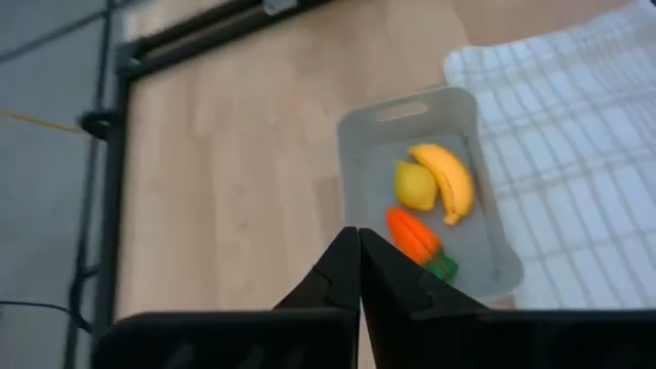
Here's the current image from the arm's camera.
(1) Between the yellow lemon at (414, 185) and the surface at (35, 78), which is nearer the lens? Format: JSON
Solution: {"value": "yellow lemon at (414, 185)"}
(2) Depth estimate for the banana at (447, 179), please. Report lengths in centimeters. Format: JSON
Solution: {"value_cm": 32.2}
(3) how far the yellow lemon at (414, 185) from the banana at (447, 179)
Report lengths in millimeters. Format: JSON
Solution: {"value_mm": 31}
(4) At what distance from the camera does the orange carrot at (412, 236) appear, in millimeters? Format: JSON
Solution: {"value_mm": 320}
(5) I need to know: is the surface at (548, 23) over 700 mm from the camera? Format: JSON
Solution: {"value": false}
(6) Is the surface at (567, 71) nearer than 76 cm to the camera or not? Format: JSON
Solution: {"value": true}
